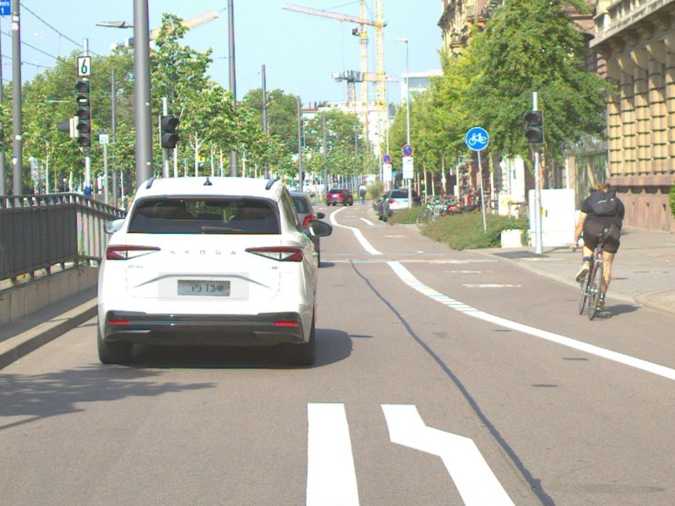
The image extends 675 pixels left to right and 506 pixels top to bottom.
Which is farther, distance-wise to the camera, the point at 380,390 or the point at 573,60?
the point at 573,60

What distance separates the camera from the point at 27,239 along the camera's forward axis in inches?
892

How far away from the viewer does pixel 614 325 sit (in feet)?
79.2

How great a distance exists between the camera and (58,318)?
22.4 metres

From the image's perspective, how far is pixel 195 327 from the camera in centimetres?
1674

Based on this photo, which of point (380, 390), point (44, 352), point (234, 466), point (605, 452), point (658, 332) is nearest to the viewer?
point (234, 466)

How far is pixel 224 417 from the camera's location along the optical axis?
14222mm

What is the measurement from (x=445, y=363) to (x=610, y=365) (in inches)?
56.1

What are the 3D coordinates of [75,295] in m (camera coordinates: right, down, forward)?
(-3.06, 0.50, 25.06)

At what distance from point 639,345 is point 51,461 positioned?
10.4 meters

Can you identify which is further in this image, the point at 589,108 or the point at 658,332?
the point at 589,108

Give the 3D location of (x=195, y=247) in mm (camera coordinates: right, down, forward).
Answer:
(-1105, -37, 16717)

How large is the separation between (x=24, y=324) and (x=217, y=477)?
10296mm

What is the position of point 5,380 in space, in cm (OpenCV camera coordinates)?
(-255, 98, 1649)

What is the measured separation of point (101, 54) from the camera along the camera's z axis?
141 ft

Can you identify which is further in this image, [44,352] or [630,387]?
[44,352]

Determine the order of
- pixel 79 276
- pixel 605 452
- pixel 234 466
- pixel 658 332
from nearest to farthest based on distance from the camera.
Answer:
pixel 234 466
pixel 605 452
pixel 658 332
pixel 79 276

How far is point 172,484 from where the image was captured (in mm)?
11083

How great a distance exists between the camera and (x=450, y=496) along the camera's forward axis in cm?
1066

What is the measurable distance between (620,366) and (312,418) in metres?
5.34

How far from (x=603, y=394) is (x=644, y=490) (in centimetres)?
515

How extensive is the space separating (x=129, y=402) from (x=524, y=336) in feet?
25.8

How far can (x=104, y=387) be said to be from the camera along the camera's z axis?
16.2m
